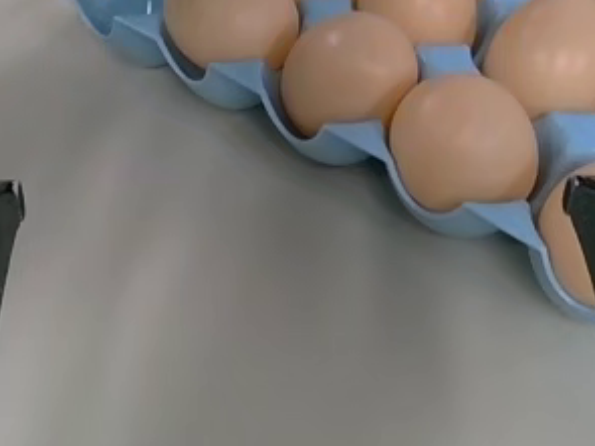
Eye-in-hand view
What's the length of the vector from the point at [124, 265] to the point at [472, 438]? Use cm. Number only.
11.2
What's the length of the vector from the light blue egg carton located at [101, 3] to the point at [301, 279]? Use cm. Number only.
14.5
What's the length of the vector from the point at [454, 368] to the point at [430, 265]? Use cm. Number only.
3.7
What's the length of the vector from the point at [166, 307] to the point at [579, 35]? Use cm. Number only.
16.3
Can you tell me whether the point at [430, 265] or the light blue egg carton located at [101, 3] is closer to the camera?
point at [430, 265]
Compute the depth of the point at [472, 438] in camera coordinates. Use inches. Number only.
8.2
